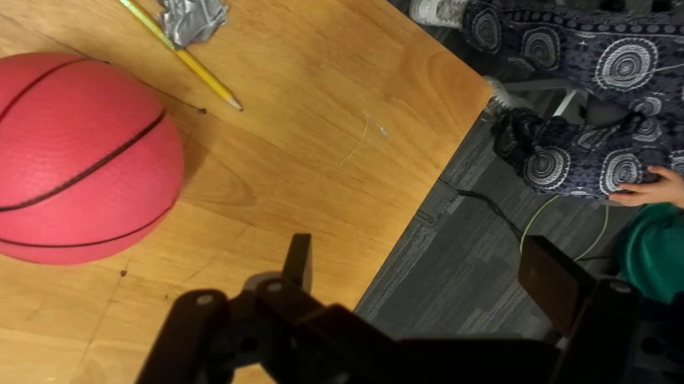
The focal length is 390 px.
Which would the camera see as farther away: point [217, 340] or the ball seen at [85, 160]? -> The ball seen at [85, 160]
Compare point [239, 141] with point [464, 186]: which one is closer to the camera? -> Point [239, 141]
Tell me the distance between the camera and point [204, 259]. -> 34.9cm
For this image, determine the depth of point [424, 40]. -> 33.2cm
Say the depth of point [378, 91]. -> 33.7cm
Say the depth of point [256, 155]. -> 32.6cm
